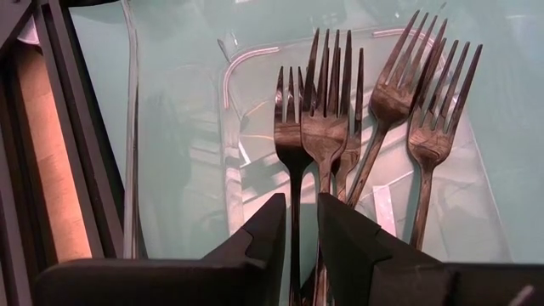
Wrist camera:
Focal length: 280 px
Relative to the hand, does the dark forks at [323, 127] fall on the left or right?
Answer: right
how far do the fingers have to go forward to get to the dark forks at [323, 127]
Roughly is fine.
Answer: approximately 55 millimetres
